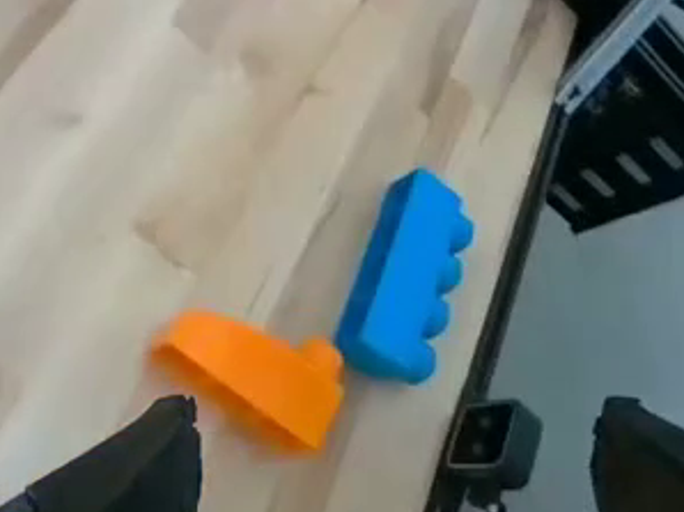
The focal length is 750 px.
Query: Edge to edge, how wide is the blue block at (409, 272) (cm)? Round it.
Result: 6
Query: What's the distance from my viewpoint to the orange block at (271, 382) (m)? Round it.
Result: 0.37
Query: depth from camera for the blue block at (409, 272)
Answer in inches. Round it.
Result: 17
